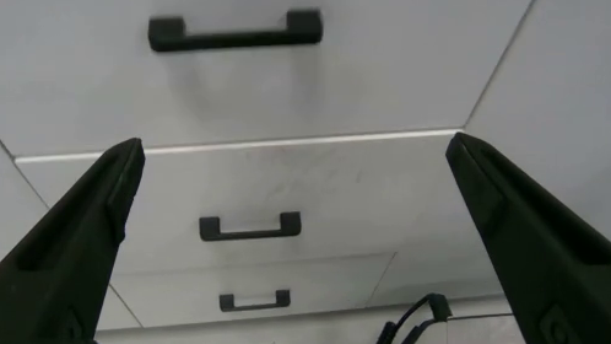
(1) how far is the spot at pixel <448, 320> from the spot at pixel <464, 234> in real life
(in millimeters)
Solution: 207mm
(2) Say the depth of the spot at pixel <75, 238>. (in millimeters)
Solution: 83mm
(3) Which has the larger depth value, the spot at pixel <539, 281> or the spot at pixel <247, 318>?
Solution: the spot at pixel <247, 318>
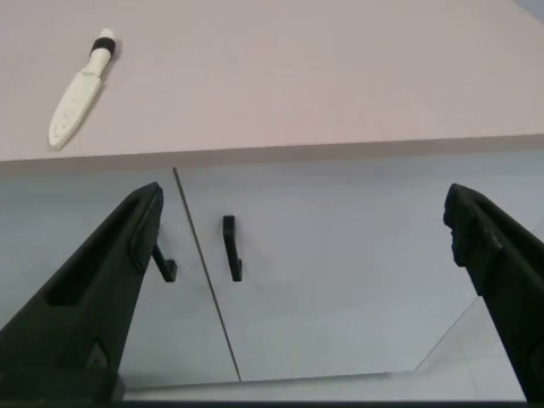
(4) how far is the spot at pixel <20, 203> from the spot at pixel <383, 368> in real life
(in millimeters)
Solution: 756mm
(5) Say the depth of the spot at pixel <160, 112>. (in millimeters)
Solution: 338mm
(6) Which has the larger depth value, the spot at pixel <217, 47> or the spot at pixel <383, 368>?
Solution: the spot at pixel <383, 368>
